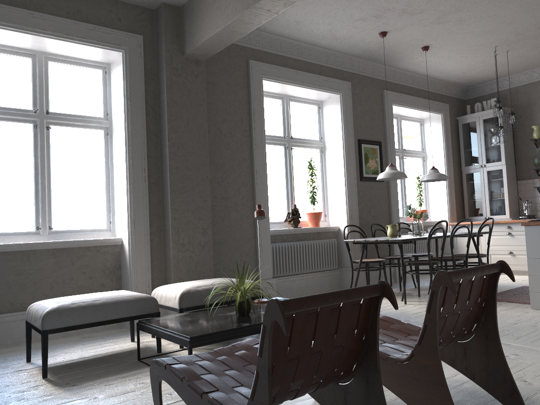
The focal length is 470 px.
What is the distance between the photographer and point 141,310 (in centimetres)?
354

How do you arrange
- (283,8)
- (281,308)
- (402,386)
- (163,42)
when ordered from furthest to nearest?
(163,42), (283,8), (402,386), (281,308)

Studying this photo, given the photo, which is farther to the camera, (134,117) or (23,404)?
(134,117)

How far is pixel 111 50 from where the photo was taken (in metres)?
4.65

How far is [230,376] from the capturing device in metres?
1.89

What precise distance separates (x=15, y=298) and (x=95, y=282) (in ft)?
2.25

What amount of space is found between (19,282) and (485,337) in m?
3.89

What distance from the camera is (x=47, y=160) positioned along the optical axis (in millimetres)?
4570

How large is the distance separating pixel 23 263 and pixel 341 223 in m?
3.97

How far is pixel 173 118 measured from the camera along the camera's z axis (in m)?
4.80

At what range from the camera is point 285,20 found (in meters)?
5.38

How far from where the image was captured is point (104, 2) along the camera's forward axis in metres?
4.64

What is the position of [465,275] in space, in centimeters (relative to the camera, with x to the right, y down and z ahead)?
(75, 31, 200)

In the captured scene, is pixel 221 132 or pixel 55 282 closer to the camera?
pixel 55 282

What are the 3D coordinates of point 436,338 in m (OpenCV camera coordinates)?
(0.60, 0.56, 1.92)

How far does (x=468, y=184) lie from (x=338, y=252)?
3.14 metres

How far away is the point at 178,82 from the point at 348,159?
2744mm

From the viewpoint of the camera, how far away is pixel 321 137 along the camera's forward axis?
689 cm

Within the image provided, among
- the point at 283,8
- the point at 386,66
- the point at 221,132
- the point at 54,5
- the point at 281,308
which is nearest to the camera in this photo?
the point at 281,308

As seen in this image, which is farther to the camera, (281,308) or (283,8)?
(283,8)

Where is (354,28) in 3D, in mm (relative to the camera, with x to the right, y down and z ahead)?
(779, -2124, 5692)

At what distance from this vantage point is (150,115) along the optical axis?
485 centimetres

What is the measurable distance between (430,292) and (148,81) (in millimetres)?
3933
